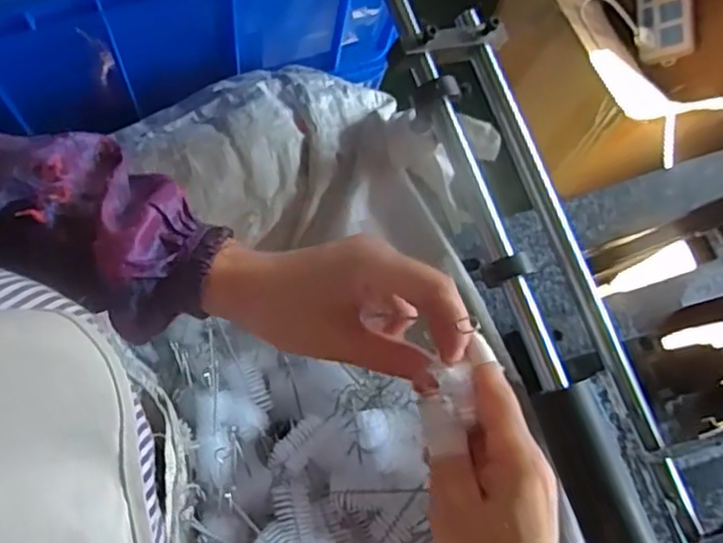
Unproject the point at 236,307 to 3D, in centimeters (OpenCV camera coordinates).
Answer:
(-6.6, 1.9, 35.5)

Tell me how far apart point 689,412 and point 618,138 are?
0.639 m

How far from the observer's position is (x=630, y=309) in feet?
1.993

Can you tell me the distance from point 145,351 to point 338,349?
0.643 feet

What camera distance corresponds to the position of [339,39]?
2.381 ft

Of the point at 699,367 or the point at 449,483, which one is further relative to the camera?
the point at 699,367

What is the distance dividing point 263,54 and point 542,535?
0.570m

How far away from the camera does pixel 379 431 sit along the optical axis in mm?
455

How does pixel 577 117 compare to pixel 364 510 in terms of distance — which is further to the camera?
pixel 577 117

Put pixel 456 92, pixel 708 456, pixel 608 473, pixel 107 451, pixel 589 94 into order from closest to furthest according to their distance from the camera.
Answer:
1. pixel 107 451
2. pixel 608 473
3. pixel 456 92
4. pixel 708 456
5. pixel 589 94

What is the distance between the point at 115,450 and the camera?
0.218 m

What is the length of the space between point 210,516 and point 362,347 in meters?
0.197

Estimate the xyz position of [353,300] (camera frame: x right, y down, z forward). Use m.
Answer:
(-0.005, 0.014, 0.346)

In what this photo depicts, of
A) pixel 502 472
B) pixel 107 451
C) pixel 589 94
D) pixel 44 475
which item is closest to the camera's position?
pixel 44 475

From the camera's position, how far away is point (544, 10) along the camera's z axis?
1.170m

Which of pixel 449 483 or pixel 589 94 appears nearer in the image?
pixel 449 483

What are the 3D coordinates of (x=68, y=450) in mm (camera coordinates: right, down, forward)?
(-90, 55, 200)

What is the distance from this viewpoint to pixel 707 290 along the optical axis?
1.962ft

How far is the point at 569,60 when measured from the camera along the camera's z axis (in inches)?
43.76

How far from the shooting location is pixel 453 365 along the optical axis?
34.9 centimetres

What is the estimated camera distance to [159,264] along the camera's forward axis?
342 mm

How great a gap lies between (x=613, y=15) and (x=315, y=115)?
2.638 ft

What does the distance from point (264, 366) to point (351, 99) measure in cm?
27.1
